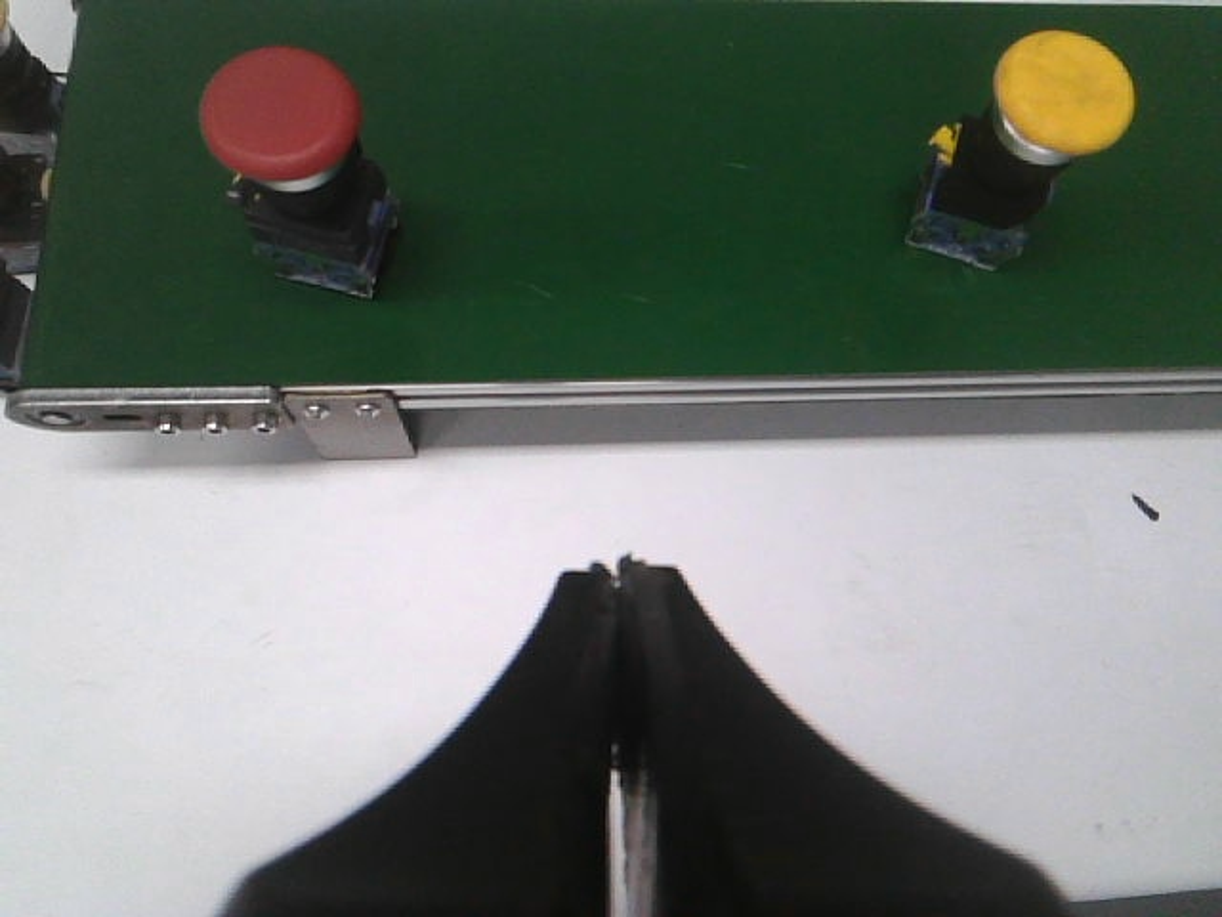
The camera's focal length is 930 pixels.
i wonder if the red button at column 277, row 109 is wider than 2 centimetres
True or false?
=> True.
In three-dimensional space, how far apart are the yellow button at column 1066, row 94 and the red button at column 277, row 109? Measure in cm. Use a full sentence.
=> The 3D distance between the yellow button at column 1066, row 94 and the red button at column 277, row 109 comes to 20.8 centimetres.
